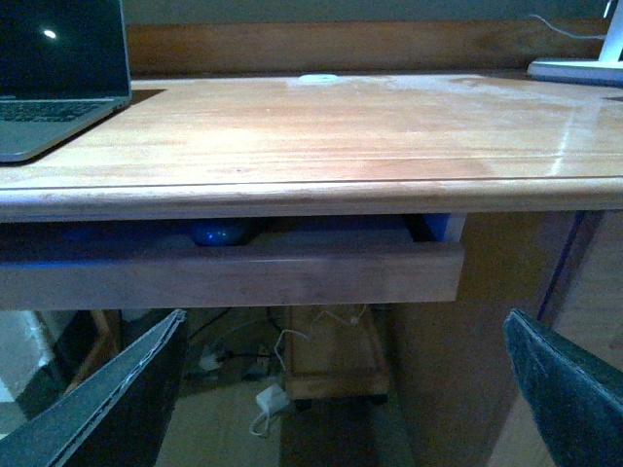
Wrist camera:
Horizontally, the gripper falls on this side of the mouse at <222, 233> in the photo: right
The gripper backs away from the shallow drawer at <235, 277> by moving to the right.
